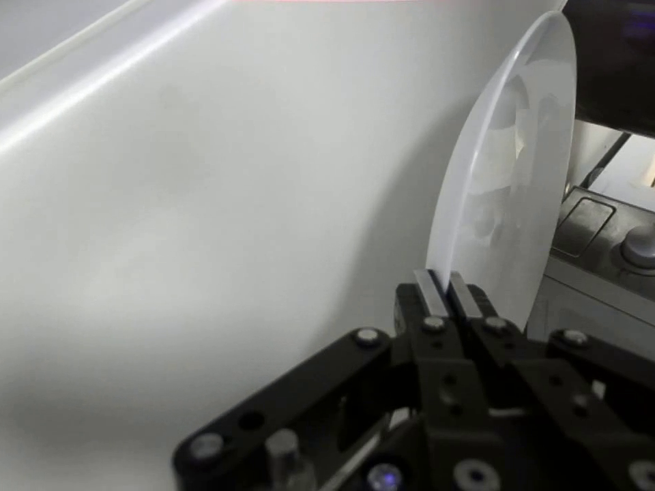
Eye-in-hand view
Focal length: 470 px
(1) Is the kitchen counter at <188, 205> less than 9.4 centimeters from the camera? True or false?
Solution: false
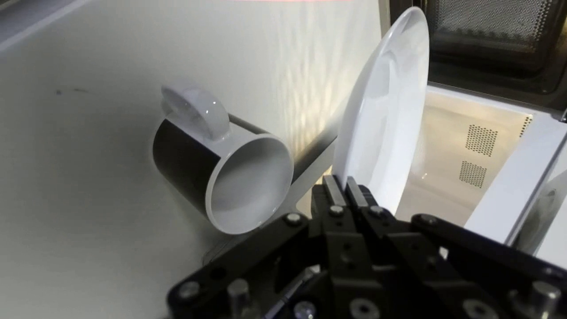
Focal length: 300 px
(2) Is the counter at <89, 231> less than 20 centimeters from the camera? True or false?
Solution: false
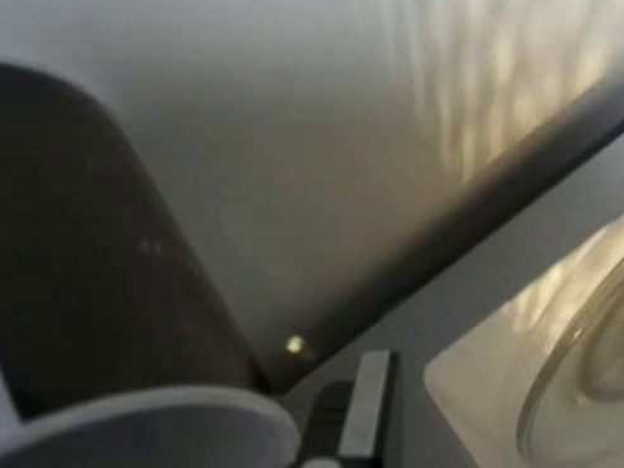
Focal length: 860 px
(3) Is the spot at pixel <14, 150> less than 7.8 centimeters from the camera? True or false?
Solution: false
